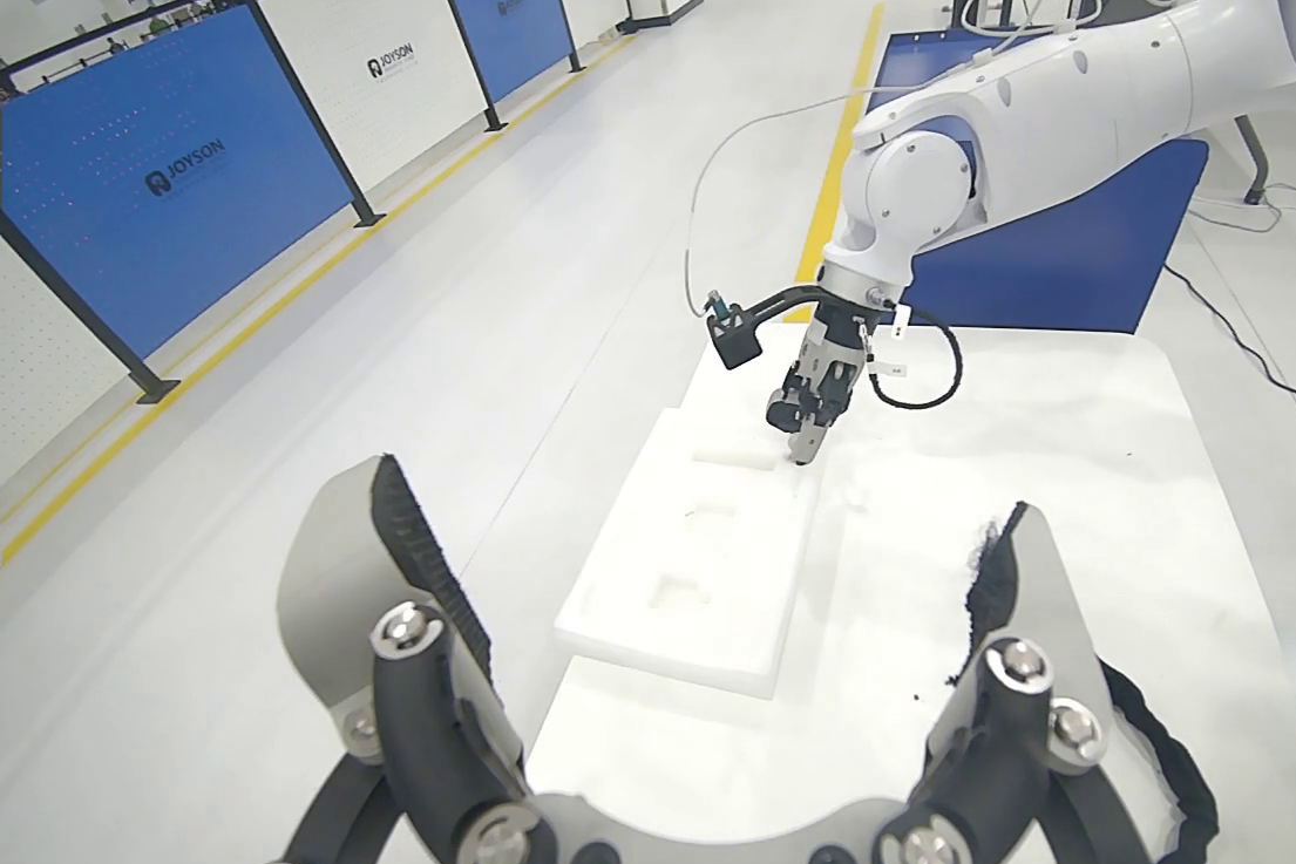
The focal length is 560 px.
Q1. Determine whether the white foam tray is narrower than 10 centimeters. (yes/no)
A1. no

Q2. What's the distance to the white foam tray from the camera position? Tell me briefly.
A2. Depth: 52.4 centimeters.

